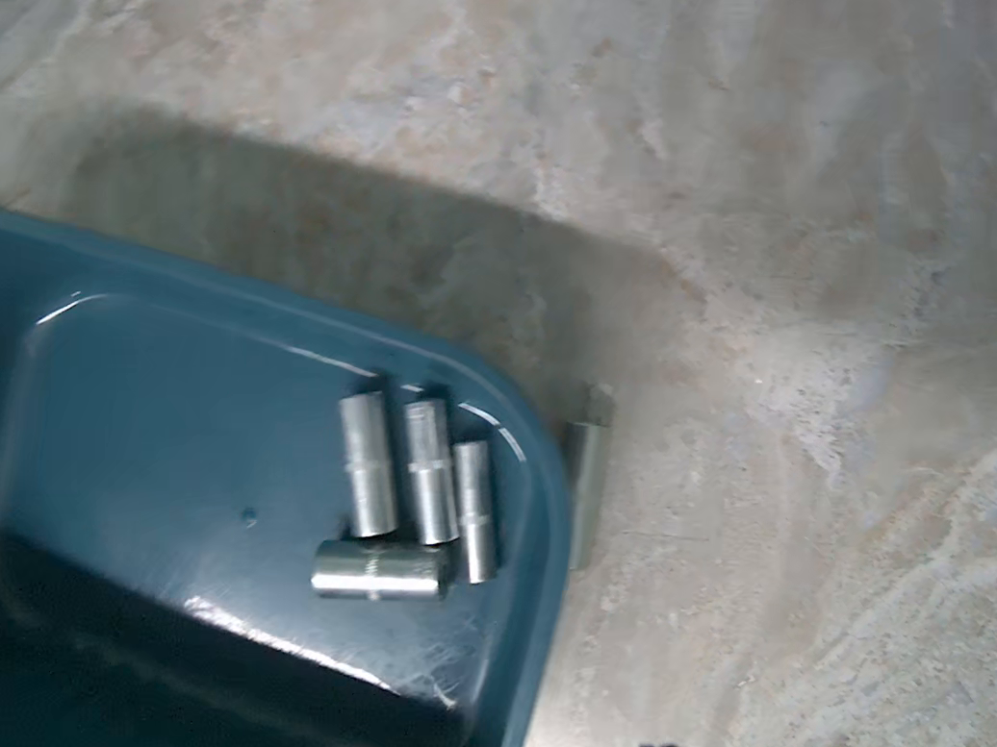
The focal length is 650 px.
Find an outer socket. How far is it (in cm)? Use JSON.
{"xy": [365, 410], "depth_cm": 23.1}
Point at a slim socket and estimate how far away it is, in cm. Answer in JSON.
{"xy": [473, 451], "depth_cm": 22.8}
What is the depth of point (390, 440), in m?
0.238
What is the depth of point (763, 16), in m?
0.218
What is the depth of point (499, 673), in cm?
22.8
